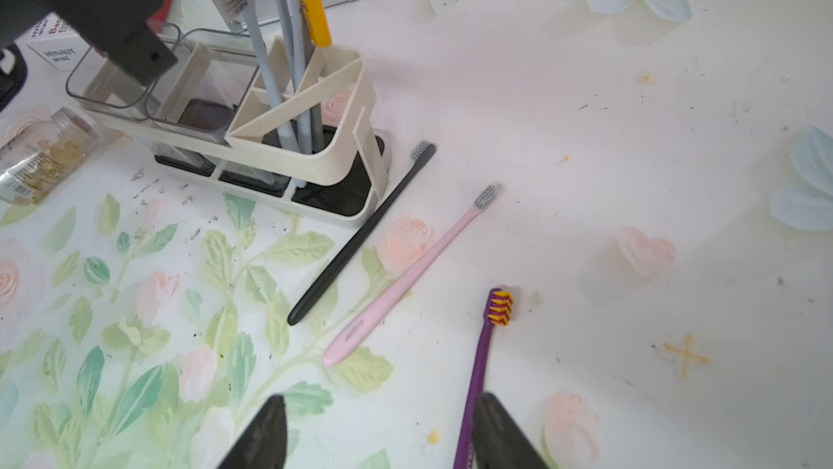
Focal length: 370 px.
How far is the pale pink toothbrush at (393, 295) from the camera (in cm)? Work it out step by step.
Actual size ≈ 18.4 cm
Endpoints: (324, 364), (496, 194)
Size in pixels = √((496 − 324)² + (364 − 194)²) = 242 px
Depth = focal length × actual size ÷ size in pixels = 370 × 18.4 ÷ 242 = 28.1 cm
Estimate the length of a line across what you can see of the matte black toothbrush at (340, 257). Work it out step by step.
Actual size ≈ 18.4 cm
Endpoints: (289, 323), (430, 142)
Size in pixels = √((430 − 289)² + (323 − 142)²) = 229 px
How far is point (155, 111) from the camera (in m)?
0.268
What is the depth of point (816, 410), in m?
0.225
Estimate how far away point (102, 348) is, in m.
0.316
